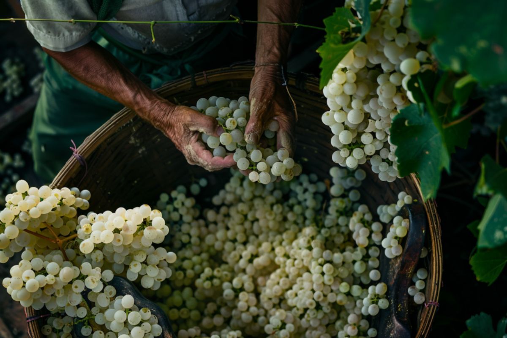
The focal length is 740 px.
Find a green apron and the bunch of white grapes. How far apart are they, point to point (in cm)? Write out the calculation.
Green apron: at (96, 108), depth ≈ 140.1 cm
Bunch of white grapes: at (235, 142), depth ≈ 100.3 cm
Gap in the image plane ≈ 28.4 cm
Depth gap = 140.1 - 100.3 = 39.8 cm
Straight-line distance = √(gap in the image plane² + depth gap²) = √(28.4² + 39.8²) = 48.9 cm
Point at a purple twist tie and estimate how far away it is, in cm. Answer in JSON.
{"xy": [79, 159], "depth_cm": 108.2}
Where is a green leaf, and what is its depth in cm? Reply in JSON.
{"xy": [419, 148], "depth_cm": 84.1}
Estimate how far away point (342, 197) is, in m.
1.243
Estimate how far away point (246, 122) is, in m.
1.012
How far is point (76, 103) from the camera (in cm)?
139.8
